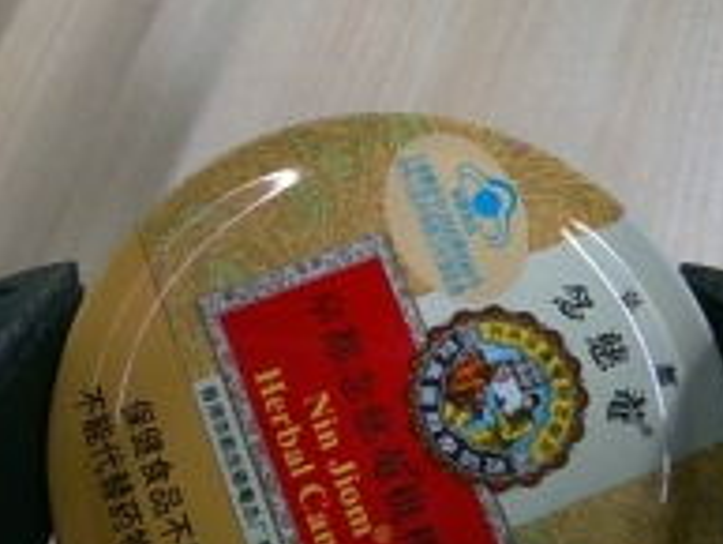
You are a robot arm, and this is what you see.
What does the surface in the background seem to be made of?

It seems to be made of light wood or a wood-look laminate.

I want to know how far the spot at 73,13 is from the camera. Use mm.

Around 156 millimeters.

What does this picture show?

A round, shiny gold, red and white container with Chinese and English writing sits on a pale wood-grain surface, with dark gripper fingers at the left and right edges.

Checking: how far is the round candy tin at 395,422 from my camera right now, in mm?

I'd estimate 75 millimeters.

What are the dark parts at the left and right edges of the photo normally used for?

Gripping and holding objects

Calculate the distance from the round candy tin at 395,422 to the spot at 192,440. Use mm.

My estimate is 19 millimeters.

